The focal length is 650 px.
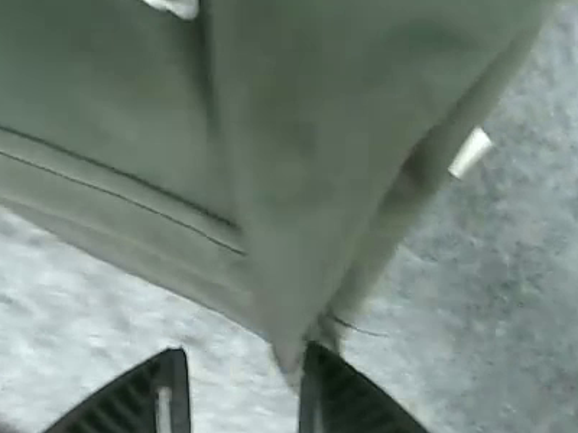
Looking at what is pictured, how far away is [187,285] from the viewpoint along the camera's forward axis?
20.3cm

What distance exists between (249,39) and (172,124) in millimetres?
30

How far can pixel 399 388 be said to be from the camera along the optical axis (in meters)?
0.225

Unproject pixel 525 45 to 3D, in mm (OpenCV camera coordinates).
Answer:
(63, -46, 187)

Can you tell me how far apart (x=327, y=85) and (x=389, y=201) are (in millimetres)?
46

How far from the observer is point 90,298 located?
0.675 feet

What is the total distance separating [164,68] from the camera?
0.167 metres

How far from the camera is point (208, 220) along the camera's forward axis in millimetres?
182

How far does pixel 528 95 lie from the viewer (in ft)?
0.639

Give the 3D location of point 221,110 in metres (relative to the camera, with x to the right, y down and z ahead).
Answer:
(-0.017, -0.027, 0.169)

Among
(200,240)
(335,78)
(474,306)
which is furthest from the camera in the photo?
(474,306)

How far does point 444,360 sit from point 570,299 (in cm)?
4.4

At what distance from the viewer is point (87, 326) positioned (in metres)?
0.209

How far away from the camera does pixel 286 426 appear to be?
0.227 metres

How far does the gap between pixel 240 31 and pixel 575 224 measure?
120 mm

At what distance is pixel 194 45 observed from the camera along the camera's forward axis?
6.57 inches

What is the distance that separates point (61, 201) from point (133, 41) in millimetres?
49

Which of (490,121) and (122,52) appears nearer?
(122,52)

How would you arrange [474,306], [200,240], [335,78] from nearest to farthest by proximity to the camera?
[335,78], [200,240], [474,306]

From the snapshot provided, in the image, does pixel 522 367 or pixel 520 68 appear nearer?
pixel 520 68

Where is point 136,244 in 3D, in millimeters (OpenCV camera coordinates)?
(-45, 8, 190)

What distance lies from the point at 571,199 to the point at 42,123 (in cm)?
15.5

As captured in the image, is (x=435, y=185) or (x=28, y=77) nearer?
(x=28, y=77)
